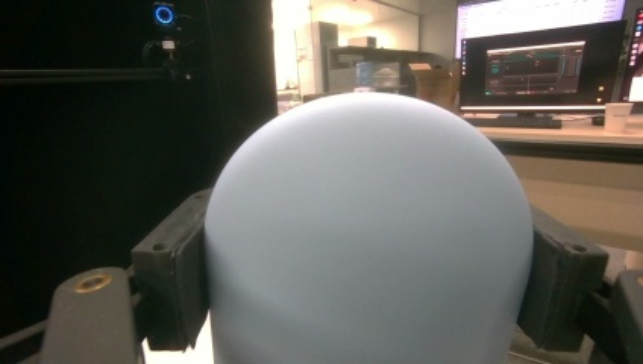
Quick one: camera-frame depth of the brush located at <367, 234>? The brush located at <367, 234> sits about 6.6 cm away.
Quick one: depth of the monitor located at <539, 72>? The monitor located at <539, 72> sits about 151.9 cm away.
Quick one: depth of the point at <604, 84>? The point at <604, 84> sits about 141.4 cm away.
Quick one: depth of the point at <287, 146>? The point at <287, 146> sits about 7.2 cm away.
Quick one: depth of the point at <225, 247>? The point at <225, 247> sits about 7.4 cm away.
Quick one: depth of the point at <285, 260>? The point at <285, 260> sits about 6.8 cm away.
